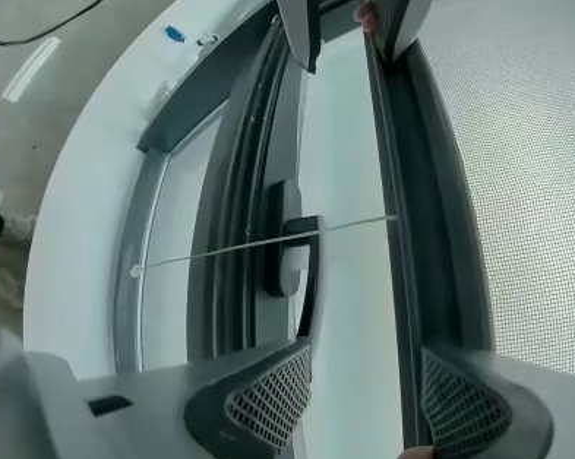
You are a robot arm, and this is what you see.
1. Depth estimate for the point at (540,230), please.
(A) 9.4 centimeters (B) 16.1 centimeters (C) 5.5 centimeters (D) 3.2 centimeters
(A) 9.4 centimeters
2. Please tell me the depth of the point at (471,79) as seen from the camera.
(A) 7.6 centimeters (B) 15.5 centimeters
(B) 15.5 centimeters
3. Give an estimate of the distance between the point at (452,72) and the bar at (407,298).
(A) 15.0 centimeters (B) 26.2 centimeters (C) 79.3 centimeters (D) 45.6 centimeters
(B) 26.2 centimeters
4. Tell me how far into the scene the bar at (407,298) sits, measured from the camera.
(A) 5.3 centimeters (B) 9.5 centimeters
(B) 9.5 centimeters
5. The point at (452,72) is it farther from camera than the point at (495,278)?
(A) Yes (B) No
(A) Yes
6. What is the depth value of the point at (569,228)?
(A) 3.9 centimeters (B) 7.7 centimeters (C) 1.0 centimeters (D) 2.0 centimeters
(B) 7.7 centimeters
